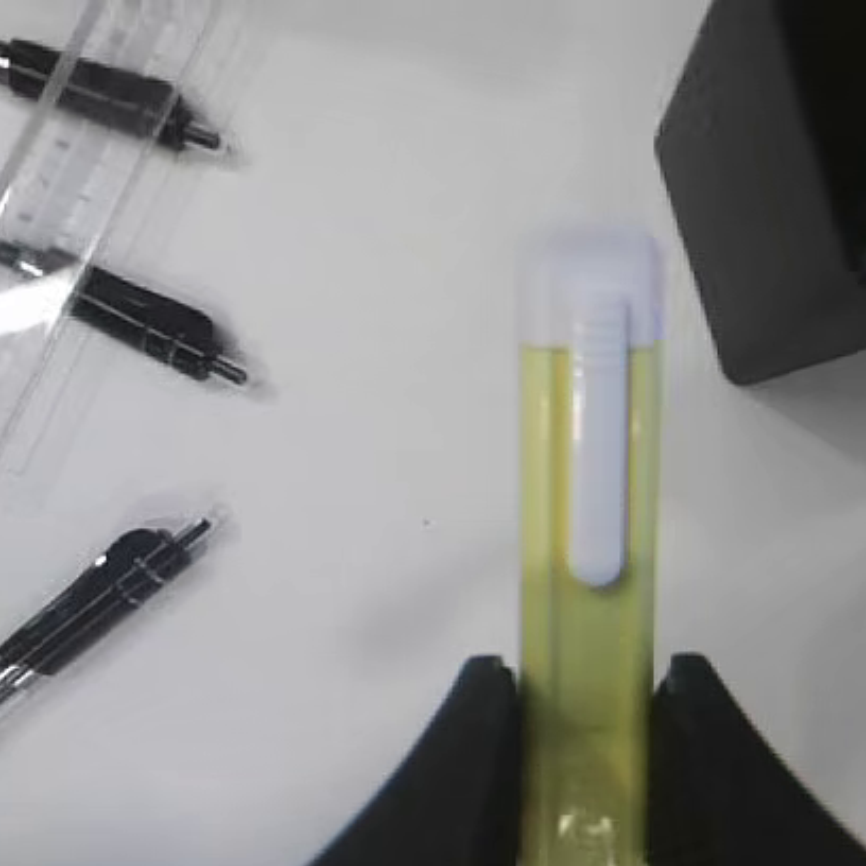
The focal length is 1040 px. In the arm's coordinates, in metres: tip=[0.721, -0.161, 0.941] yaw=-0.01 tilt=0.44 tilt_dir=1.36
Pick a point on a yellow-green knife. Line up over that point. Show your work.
Yellow-green knife: pixel (586, 489)
Spot straight below the gripper: (580, 688)
Offset right in the image ≈ 0.000 m
Offset up in the image ≈ 0.023 m
Image right, in the arm's axes = (cos(yaw), sin(yaw)) = (cos(-0.01), sin(-0.01)) = (1.000, -0.010)
Image up, in the arm's axes = (-sin(yaw), cos(yaw)) = (0.010, 1.000)
Move = offset right * image right + offset up * image up = 0.000 * (1.000, -0.010) + 0.023 * (0.010, 1.000) = (0.000, 0.023) m
Target = tip + move = (0.721, -0.161) + (0.000, 0.023) = (0.721, -0.138) m
Distance to move = sqrt(0.000^2 + 0.023^2) = 0.023 m
Lined up to begin with (within 0.02 m)? 0.023 >= 0.02, so no
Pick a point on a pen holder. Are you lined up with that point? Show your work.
Pen holder: pixel (799, 236)
Spot straight below the gripper: (580, 688)
Offset right in the image ≈ 0.050 m
Offset up in the image ≈ 0.070 m
Image right, in the arm's axes = (cos(yaw), sin(yaw)) = (cos(-0.01), sin(-0.01)) = (1.000, -0.010)
Image up, in the arm's axes = (-sin(yaw), cos(yaw)) = (0.010, 1.000)
Move = offset right * image right + offset up * image up = 0.050 * (1.000, -0.010) + 0.070 * (0.010, 1.000) = (0.051, 0.070) m
Target = tip + move = (0.721, -0.161) + (0.051, 0.070) = (0.772, -0.091) m
Distance to move = sqrt(0.051^2 + 0.070^2) = 0.087 m
Lined up (within 0.02 m)? 0.087 >= 0.02, so no
